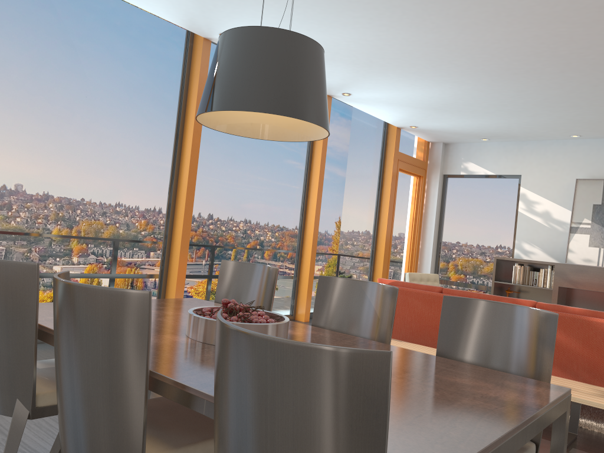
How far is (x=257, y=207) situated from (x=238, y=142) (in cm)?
86

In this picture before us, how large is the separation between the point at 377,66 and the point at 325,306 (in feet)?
12.7

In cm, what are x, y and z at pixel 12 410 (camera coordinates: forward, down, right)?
(194, 70, -107)

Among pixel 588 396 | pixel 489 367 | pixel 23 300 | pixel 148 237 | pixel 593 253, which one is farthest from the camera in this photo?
pixel 593 253

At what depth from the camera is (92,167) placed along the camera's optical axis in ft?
16.0

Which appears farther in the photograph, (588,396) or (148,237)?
(148,237)

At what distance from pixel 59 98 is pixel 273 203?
9.73 ft

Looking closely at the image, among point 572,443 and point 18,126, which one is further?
point 18,126

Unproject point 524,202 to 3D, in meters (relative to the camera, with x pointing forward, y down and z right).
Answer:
(8.74, -0.33, 3.71)

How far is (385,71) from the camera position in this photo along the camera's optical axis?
19.7 feet

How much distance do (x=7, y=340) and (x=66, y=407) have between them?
54cm

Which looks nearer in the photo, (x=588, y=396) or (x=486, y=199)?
(x=588, y=396)

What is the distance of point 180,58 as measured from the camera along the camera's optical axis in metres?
5.55

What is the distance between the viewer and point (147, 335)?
4.80ft

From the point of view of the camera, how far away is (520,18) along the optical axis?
4339 millimetres

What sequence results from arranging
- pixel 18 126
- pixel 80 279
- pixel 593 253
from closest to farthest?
pixel 18 126
pixel 80 279
pixel 593 253

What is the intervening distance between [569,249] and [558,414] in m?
6.96

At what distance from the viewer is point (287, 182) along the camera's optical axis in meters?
7.00

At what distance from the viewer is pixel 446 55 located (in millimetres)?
5318

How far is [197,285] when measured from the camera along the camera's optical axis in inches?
233

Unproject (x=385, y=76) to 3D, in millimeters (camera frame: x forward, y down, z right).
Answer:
(6210, -1721, 991)

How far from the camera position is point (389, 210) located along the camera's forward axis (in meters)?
8.72

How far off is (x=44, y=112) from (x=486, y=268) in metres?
7.33
